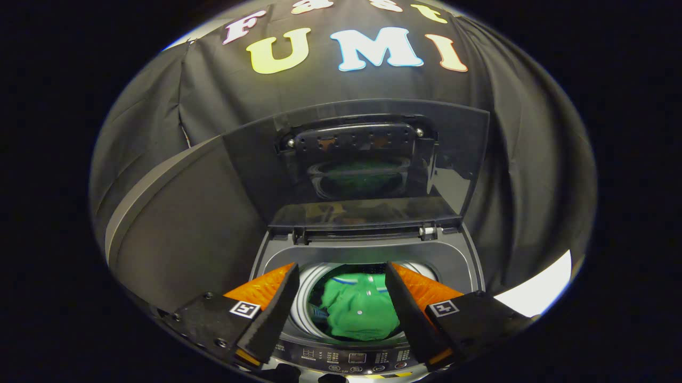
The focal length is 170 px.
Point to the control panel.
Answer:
(355, 359)

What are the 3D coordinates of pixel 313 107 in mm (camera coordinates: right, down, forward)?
(-38, -122, 173)

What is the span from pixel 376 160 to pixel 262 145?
0.15 meters

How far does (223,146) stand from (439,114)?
0.32 metres

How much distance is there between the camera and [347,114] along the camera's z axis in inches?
6.97

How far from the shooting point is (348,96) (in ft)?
1.98

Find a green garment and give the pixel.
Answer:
(358, 311)

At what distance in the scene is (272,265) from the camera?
291 mm

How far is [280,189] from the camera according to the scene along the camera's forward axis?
0.26 meters

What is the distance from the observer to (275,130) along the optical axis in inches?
7.63

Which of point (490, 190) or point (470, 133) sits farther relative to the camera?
point (490, 190)

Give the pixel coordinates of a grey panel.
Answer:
[176, 223]

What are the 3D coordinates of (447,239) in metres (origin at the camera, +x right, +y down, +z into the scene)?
(0.171, 0.079, 0.253)

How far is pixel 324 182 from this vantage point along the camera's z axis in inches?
9.63

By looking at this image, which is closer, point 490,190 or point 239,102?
point 239,102

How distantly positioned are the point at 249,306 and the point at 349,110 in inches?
8.60

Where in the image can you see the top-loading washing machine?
(453,260)

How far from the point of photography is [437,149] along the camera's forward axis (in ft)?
0.63

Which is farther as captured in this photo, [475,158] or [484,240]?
[484,240]

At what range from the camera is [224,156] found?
0.23m

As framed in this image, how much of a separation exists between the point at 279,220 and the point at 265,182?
0.336 ft
